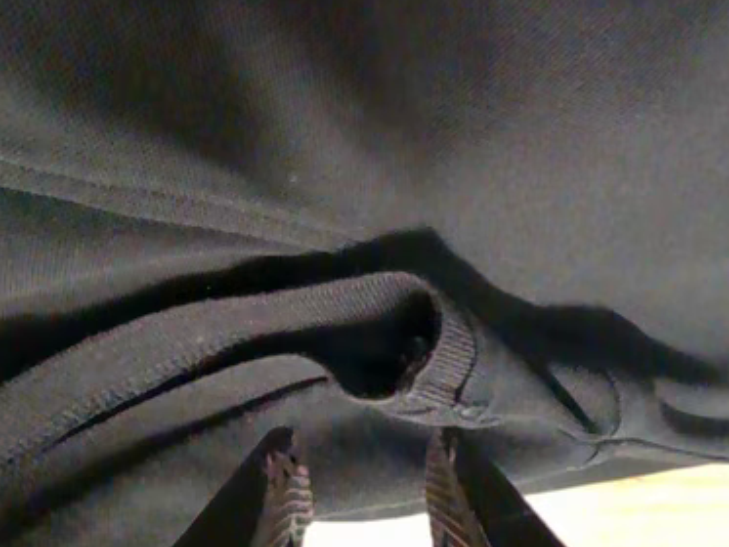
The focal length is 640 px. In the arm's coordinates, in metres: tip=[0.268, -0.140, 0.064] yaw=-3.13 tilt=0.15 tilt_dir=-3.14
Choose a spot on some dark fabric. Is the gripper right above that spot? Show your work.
Dark fabric: at (257, 133)
Spot straight below the gripper: (331, 290)
Gap right in the image ≈ -0.014 m
Gap up in the image ≈ 0.036 m
Image right, in the arm's axes = (cos(yaw), sin(yaw)) = (cos(-3.13), sin(-3.13)) = (-1.000, -0.012)
Image up, in the arm's axes = (-sin(yaw), cos(yaw)) = (0.012, -1.000)
Move = gap right × image right + gap up × image up = -0.014 × (-1.000, -0.012) + 0.036 × (0.012, -1.000) = (0.014, -0.036) m
Target = tip + move = (0.268, -0.140) + (0.014, -0.036) = (0.282, -0.176) m
Length of the move = √(0.014² + (-0.036)²) = 0.039 m
Lined up (within 0.02 m)? 0.039 ≥ 0.02, so no
